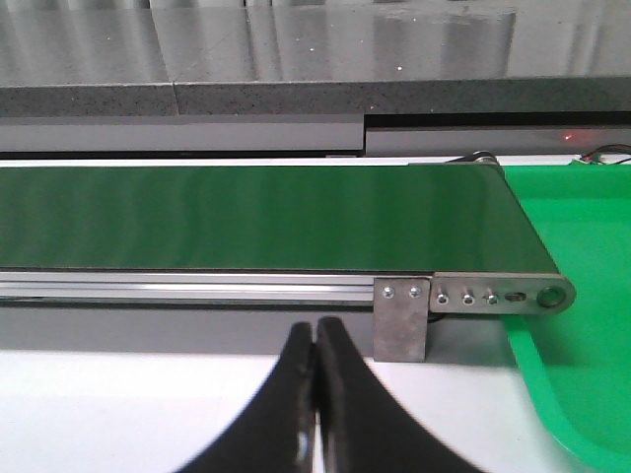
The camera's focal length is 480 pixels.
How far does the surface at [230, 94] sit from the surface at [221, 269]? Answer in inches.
12.6 in
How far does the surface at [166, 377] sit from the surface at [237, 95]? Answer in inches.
13.8 in
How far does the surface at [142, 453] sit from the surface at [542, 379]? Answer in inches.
8.8 in
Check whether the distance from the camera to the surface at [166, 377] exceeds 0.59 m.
No
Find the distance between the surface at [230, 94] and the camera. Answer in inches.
22.1 in
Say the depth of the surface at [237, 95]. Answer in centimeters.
56.2 cm
